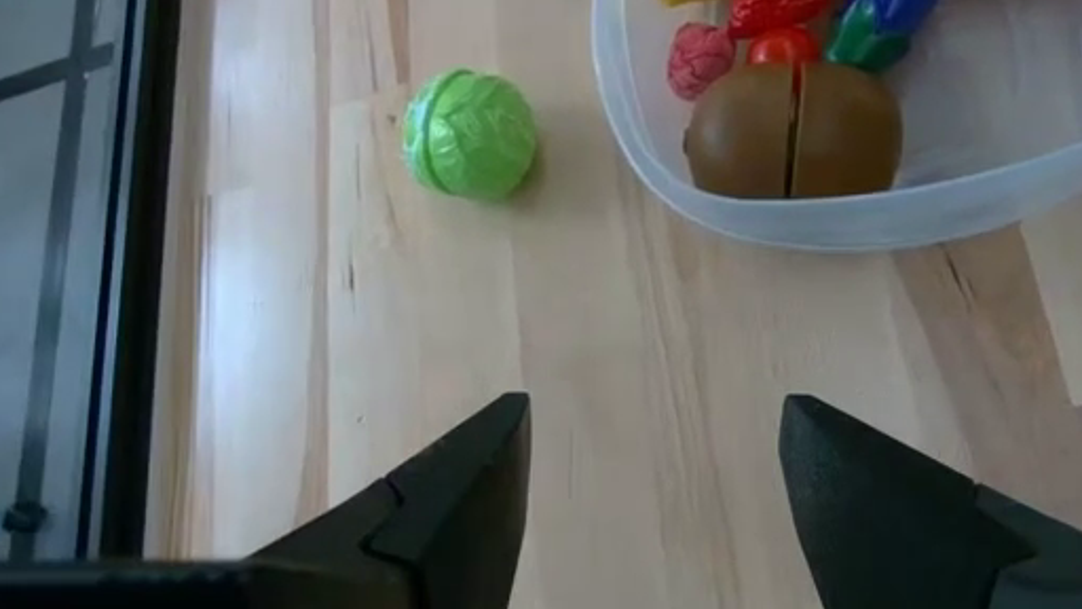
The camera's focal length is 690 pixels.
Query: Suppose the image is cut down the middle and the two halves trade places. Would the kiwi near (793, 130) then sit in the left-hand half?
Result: yes
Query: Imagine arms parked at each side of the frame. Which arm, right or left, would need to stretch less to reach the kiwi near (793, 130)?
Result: right
